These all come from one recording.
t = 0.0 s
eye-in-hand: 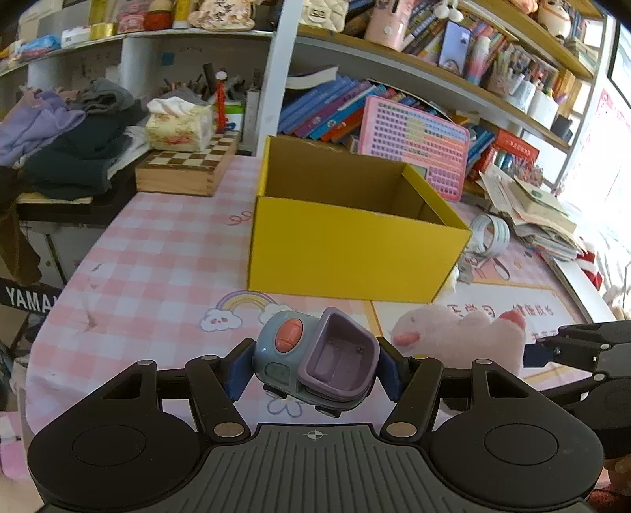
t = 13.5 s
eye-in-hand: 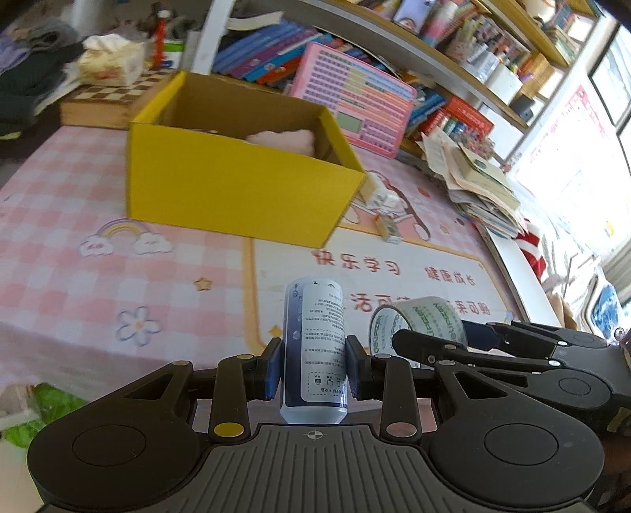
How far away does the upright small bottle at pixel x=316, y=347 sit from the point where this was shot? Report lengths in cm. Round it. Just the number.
13

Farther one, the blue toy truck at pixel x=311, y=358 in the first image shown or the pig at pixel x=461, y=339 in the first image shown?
pig

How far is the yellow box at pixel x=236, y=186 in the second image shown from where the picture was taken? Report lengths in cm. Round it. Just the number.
28

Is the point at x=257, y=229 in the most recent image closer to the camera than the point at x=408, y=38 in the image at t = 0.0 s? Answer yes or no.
Yes

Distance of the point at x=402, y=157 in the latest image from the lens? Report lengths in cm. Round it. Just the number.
77

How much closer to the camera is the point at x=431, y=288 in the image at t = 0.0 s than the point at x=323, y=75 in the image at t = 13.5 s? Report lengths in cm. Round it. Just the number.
22

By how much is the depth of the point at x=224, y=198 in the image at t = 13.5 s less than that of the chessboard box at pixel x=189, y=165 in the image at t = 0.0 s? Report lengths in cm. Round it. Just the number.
16

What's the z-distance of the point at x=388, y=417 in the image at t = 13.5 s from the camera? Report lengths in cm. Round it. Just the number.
6

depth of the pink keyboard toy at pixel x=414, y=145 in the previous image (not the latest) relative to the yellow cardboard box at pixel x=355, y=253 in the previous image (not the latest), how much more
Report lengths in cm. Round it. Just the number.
37

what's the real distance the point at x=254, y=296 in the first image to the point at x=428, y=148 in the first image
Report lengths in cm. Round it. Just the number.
62

